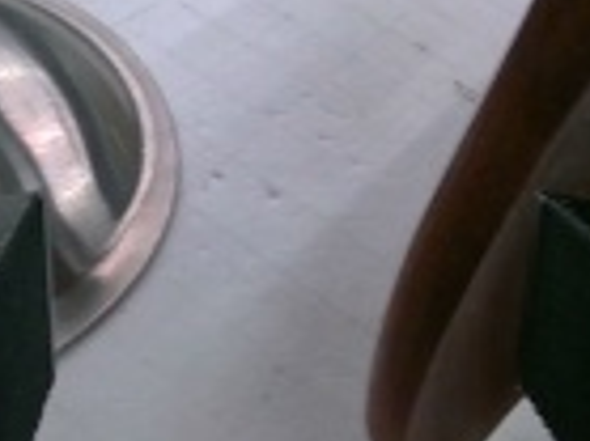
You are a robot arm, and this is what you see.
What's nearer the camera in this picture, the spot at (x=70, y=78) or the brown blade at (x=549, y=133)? brown blade at (x=549, y=133)
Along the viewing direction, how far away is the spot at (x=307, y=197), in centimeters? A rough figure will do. 23
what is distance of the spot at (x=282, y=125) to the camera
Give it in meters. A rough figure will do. 0.25
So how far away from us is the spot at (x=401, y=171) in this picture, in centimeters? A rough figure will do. 24
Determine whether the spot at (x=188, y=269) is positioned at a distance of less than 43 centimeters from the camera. yep
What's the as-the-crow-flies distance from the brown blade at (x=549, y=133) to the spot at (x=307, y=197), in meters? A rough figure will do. 0.13
